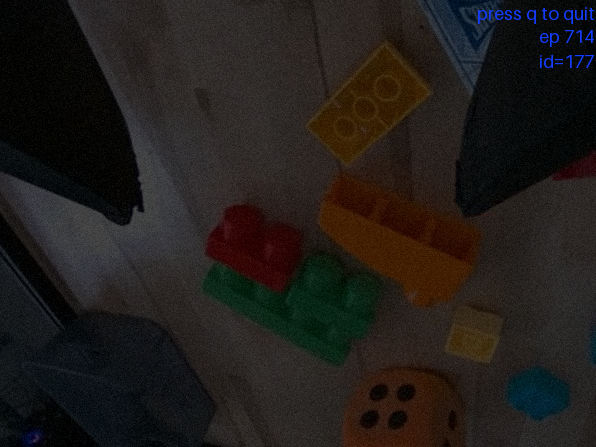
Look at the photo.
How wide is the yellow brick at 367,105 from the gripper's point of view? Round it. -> roughly 3 cm
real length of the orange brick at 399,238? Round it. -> roughly 9 cm
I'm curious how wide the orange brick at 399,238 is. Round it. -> roughly 5 cm
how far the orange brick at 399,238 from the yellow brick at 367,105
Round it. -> roughly 8 cm
